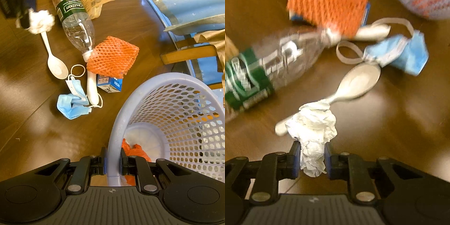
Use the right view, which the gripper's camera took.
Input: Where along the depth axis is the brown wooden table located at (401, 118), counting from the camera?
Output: ~23.9 cm
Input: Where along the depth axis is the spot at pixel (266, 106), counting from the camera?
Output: ~21.3 cm
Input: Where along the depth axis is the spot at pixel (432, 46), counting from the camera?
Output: ~28.7 cm
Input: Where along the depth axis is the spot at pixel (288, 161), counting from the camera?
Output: ~10.3 cm
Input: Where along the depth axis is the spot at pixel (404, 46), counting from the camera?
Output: ~21.3 cm
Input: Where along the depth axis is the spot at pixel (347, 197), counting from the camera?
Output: ~6.4 cm
